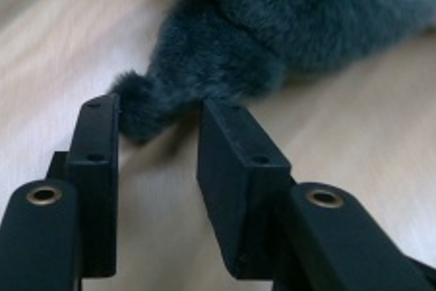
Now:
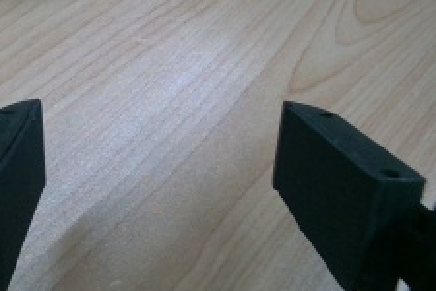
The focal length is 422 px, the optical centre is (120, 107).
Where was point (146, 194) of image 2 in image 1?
out of view
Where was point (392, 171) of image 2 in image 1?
on the gripper
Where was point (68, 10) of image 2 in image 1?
out of view
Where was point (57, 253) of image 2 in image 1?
out of view
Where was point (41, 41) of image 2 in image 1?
out of view
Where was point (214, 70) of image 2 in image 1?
out of view
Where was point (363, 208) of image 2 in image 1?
on the gripper
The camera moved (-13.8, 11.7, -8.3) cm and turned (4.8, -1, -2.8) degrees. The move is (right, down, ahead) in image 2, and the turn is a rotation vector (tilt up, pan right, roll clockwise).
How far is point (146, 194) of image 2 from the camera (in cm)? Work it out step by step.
Match in image 1: out of view, so can't triangulate
Depth ≈ 12.4 cm
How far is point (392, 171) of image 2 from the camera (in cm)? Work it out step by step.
Match in image 1: it moves with the camera, so can't triangulate
Depth ≈ 6.5 cm
